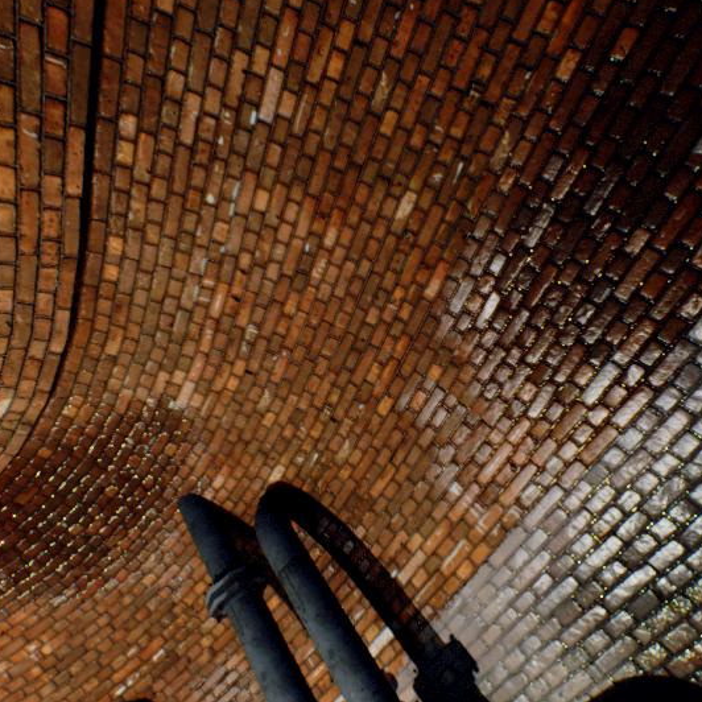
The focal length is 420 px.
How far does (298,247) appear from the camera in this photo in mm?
2807

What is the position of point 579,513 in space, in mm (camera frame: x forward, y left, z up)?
(2290, -1297, -923)

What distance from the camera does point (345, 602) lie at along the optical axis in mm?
3367

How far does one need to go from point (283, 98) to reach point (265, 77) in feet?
0.41

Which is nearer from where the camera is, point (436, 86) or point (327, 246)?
point (436, 86)

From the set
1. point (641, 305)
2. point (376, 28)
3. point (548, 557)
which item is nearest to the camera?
point (641, 305)

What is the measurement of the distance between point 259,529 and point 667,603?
2.54 metres

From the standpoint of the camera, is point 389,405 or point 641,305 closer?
point 641,305

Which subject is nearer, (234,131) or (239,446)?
(234,131)

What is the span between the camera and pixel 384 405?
307 centimetres

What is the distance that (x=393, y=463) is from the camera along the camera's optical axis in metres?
3.12

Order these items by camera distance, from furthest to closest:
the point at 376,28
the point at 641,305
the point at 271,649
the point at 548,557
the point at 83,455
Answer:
the point at 83,455, the point at 271,649, the point at 548,557, the point at 376,28, the point at 641,305

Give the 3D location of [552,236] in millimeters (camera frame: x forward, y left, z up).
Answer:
(2257, -1094, 615)

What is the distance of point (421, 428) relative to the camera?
2.95 meters

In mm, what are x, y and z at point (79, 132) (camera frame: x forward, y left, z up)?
(2176, 1318, 1062)

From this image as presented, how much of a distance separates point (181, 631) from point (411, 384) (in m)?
3.11

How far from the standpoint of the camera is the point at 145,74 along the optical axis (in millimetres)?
2239

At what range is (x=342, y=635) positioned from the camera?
2.60 m

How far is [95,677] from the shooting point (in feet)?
12.1

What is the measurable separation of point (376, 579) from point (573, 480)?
176cm

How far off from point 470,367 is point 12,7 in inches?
107

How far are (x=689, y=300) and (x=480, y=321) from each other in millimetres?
1029

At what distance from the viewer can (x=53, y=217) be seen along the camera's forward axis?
2.32 metres
